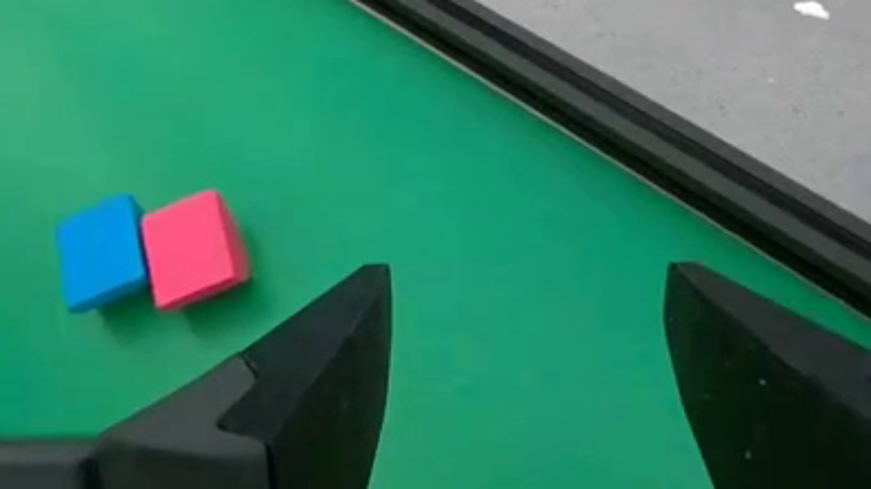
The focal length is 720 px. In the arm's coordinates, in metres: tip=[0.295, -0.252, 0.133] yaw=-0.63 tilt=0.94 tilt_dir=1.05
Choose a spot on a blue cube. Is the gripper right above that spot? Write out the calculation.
Blue cube: pixel (98, 254)
Where the gripper would land: (557, 466)
Gap right in the picture ≈ -0.160 m
Gap up in the picture ≈ 0.072 m
Picture right, in the arm's axes = (cos(yaw), sin(yaw)) = (cos(-0.63), sin(-0.63)) = (0.808, -0.589)
Picture up, in the arm's axes = (-sin(yaw), cos(yaw)) = (0.589, 0.808)
Move = gap right * picture right + gap up * picture up = -0.160 * (0.808, -0.589) + 0.072 * (0.589, 0.808) = (-0.087, 0.152) m
Goal = tip + move = (0.295, -0.252) + (-0.087, 0.152) = (0.208, -0.100) m
Distance to move = sqrt((-0.087)^2 + 0.152^2) = 0.175 m
Lined up (within 0.02 m)? 0.175 >= 0.02, so no
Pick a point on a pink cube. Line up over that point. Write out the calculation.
Pink cube: pixel (194, 247)
Where the gripper would land: (557, 466)
Gap right in the picture ≈ -0.123 m
Gap up in the picture ≈ 0.071 m
Picture right, in the arm's axes = (cos(yaw), sin(yaw)) = (cos(-0.63), sin(-0.63)) = (0.808, -0.589)
Picture up, in the arm's axes = (-sin(yaw), cos(yaw)) = (0.589, 0.808)
Move = gap right * picture right + gap up * picture up = -0.123 * (0.808, -0.589) + 0.071 * (0.589, 0.808) = (-0.058, 0.130) m
Goal = tip + move = (0.295, -0.252) + (-0.058, 0.130) = (0.237, -0.122) m
Distance to move = sqrt((-0.058)^2 + 0.130^2) = 0.142 m
Lined up before moving (within 0.02 m)? 0.142 >= 0.02, so no
